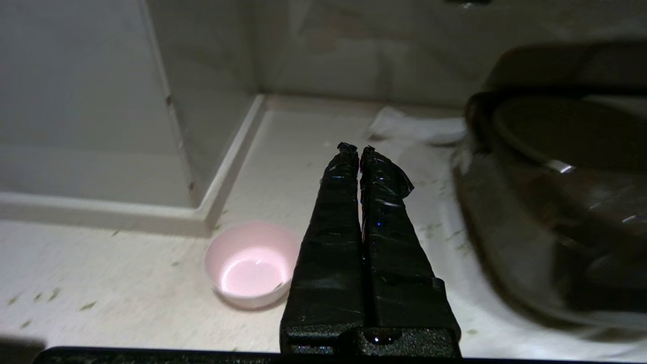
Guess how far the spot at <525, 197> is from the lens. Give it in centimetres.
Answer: It's 36.3 cm away.
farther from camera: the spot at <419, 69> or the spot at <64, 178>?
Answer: It's the spot at <419, 69>.
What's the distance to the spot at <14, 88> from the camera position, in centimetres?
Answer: About 37.7 cm.
